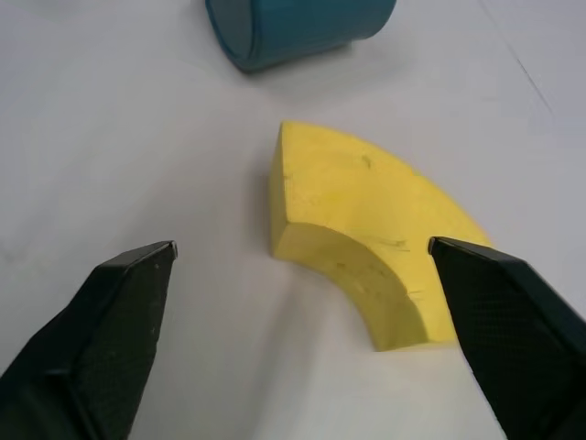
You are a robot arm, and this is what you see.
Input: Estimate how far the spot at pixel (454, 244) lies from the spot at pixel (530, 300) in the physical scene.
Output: 2.8cm
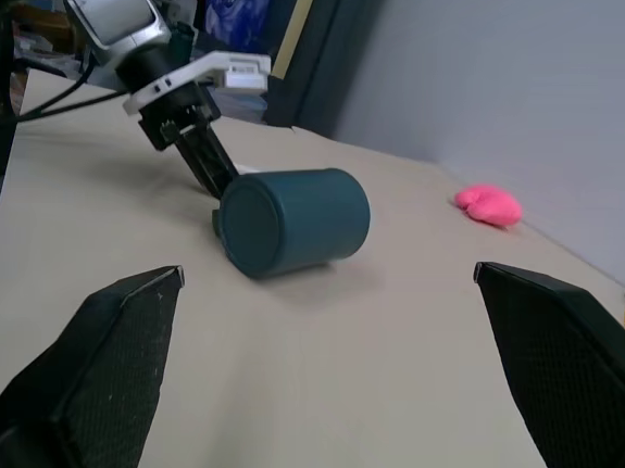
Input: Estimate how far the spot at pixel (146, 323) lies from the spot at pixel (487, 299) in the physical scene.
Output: 7.4cm
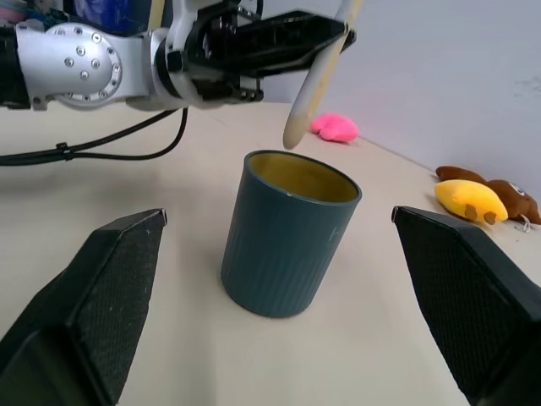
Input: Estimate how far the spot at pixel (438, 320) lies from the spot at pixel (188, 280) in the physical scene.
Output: 18.4cm
